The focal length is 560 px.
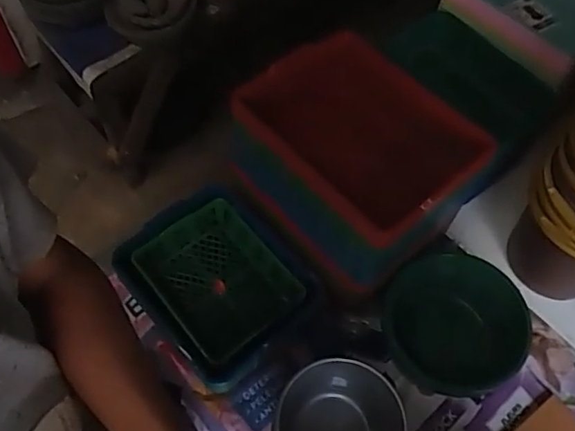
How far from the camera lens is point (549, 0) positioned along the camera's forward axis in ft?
3.806

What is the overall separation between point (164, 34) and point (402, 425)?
3.348 ft

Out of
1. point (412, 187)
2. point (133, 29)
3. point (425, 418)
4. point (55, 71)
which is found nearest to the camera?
point (412, 187)

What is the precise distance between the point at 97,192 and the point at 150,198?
168 millimetres

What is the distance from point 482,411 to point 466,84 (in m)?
0.689

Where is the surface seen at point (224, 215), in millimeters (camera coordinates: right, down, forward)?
(-126, 0, 1111)

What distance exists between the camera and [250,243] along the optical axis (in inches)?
43.23

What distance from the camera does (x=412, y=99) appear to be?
0.980m

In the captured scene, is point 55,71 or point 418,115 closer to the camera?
point 418,115

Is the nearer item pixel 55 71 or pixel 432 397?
pixel 432 397

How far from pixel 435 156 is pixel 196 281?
1.668ft

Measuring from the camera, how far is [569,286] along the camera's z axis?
110.1 cm

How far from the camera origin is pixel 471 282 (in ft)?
3.314

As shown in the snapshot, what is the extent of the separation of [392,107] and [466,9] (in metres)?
0.338

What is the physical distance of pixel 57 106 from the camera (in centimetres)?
158.3

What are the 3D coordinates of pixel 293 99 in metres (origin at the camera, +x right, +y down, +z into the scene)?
(0.010, -0.201, 0.967)

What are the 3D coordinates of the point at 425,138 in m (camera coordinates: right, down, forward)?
(0.239, -0.133, 0.965)

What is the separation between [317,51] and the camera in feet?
3.251

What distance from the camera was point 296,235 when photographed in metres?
1.041

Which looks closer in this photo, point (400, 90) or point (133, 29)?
point (400, 90)

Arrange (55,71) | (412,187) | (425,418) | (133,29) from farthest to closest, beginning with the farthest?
(55,71) → (133,29) → (425,418) → (412,187)

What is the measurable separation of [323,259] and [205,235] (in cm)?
25.8

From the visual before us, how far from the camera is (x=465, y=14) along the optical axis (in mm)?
1151
